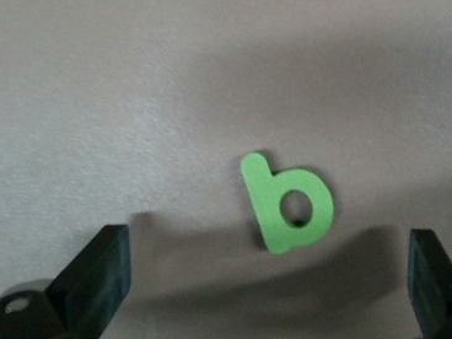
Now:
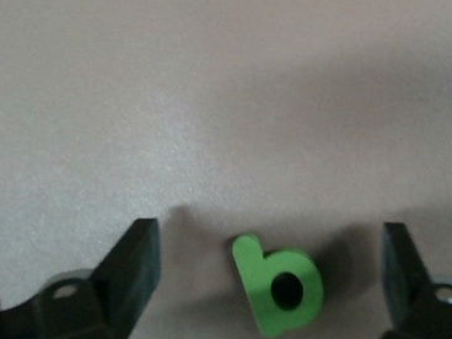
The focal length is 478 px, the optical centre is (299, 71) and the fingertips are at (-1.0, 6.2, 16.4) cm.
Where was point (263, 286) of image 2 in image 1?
[271, 202]
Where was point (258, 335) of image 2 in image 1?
[265, 254]
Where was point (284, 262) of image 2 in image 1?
[294, 179]
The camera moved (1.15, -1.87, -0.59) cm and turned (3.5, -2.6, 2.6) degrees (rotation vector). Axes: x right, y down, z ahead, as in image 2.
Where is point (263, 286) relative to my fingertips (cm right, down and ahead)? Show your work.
Same point in image 1: (271, 202)
Lens distortion: small
Corrected for the turn = (271, 202) rotated by (-3.5, 2.6, -2.6) degrees = (299, 234)
Disparity in y = 234 - 286 = -52 px
Pixels from centre = 234 - 71 = 163 px
Depth = (focal length * move down - pixels from centre * move ahead) / disparity = (478 * (-1.87) - 163 * (-0.59)) / (-52) = (-893.86 - (-96.17)) / (-52) = -797.69 / (-52) = 15.3 cm
Right of the camera = (x - centre x) * depth / focal length = (263 - 299) * 15.3 / 478 = -1.2 cm
Down from the camera = (y - centre y) * depth / focal length = (286 - 71) * 15.3 / 478 = 6.9 cm
From the fingertips = (right, down, depth) - fingertips = (-1.2, 6.9, 15.3) - (-1.0, 6.2, 16.4) = (-0.2, 0.7, -1.1) cm
Between the fingers? yes
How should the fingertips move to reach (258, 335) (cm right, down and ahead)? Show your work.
Same point in image 1: (265, 254)
Lens distortion: small
Corrected for the turn = (265, 254) rotated by (-3.5, 2.6, -2.6) degrees = (295, 289)
Disparity in y = 289 - 335 = -46 px
Pixels from centre = 289 - 71 = 218 px
Depth = (focal length * move down - pixels from centre * move ahead) / disparity = (478 * (-1.87) - 218 * (-0.59)) / (-46) = (-893.86 - (-128.62)) / (-46) = -765.24 / (-46) = 16.6 cm
Right of the camera = (x - centre x) * depth / focal length = (258 - 299) * 16.6 / 478 = -1.4 cm
Down from the camera = (y - centre y) * depth / focal length = (335 - 71) * 16.6 / 478 = 9.2 cm
From the fingertips = (right, down, depth) - fingertips = (-1.4, 9.2, 16.6) - (-1.0, 6.2, 16.4) = (-0.4, 3.0, 0.2) cm
Between the fingers? no
